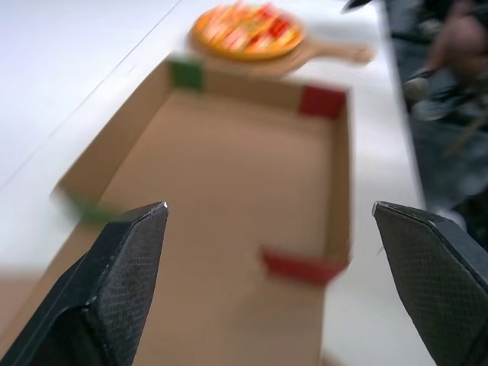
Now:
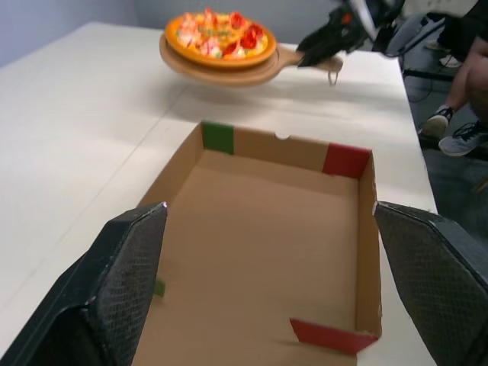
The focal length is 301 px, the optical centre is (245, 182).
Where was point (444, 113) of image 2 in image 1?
[426, 75]
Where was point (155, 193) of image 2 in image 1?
[115, 129]
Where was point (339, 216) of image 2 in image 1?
[313, 158]
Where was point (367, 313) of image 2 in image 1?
[337, 245]
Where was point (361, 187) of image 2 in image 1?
[337, 127]
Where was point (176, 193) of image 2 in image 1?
[139, 135]
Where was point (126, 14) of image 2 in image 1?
out of view
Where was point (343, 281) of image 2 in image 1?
[314, 219]
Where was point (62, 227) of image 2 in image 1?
[11, 168]
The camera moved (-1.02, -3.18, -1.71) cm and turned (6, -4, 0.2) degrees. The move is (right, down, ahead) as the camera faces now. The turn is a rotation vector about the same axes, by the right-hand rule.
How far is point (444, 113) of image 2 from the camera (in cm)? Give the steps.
Match in image 1: (426, 75)
Lens distortion: small
Corrected for the turn = (426, 75) rotated by (-6, 4, -0.2) degrees = (449, 105)
Parallax in y = 105 − 113 = -8 px, too small to triangulate
Estimated depth ≈ 129.4 cm
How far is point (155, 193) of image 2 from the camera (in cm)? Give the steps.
Match in image 1: (115, 129)
Lens distortion: small
Corrected for the turn = (115, 129) rotated by (-6, 4, -0.2) degrees = (141, 162)
Parallax in y = 162 − 193 = -31 px
Pixels from centre = 162 − 182 = -20 px
Depth = (focal length × move down − pixels from centre × move ahead) ÷ parallax = (301 × (-3.18) − (-20) × (-1.71)) ÷ (-31) = (-957.18 − 34.2) ÷ (-31) = -991.38 ÷ (-31) = 32.0 cm
